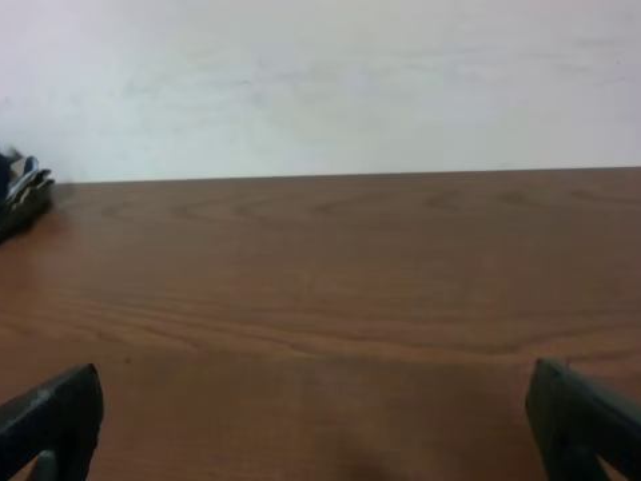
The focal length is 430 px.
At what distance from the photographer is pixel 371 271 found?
41.3 centimetres

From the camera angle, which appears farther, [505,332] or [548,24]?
[548,24]

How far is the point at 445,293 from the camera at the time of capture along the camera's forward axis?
1.230 feet

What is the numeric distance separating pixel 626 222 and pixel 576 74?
0.178 meters

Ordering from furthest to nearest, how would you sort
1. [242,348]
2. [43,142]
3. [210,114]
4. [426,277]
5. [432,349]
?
[43,142]
[210,114]
[426,277]
[242,348]
[432,349]

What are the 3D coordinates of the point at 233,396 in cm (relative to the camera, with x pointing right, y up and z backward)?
(-6.2, -11.0, -30.5)

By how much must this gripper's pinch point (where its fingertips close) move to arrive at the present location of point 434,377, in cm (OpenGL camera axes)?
(8.1, -6.0, -20.6)

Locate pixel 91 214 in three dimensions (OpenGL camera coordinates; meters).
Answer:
(-0.319, 0.036, -0.595)

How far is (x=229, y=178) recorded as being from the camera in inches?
25.54

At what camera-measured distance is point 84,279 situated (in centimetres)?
45.4

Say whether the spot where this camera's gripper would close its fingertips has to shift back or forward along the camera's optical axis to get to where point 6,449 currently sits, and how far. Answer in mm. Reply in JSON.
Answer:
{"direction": "back", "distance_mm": 29}

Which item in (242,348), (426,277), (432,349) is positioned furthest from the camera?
(426,277)

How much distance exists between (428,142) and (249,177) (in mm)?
262

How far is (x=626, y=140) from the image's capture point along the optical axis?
51.9 centimetres

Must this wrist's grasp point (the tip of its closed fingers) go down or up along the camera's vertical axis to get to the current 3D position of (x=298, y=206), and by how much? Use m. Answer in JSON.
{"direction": "up", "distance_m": 0.077}

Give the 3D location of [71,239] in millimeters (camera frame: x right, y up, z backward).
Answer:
(-314, 1, -537)

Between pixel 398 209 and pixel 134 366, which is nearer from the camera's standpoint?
pixel 134 366

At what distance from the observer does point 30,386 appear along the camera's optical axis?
1.084 feet

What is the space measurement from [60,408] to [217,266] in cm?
37.6

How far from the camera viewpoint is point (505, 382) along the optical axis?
0.291 meters

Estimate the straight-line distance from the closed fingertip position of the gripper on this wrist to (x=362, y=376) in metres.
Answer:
0.224

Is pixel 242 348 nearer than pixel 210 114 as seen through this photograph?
Yes

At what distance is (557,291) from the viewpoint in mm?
362

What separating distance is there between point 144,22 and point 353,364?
515mm

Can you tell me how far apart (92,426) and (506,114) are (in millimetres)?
550

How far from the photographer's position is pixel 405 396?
29.0cm

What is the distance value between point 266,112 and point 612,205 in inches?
16.83
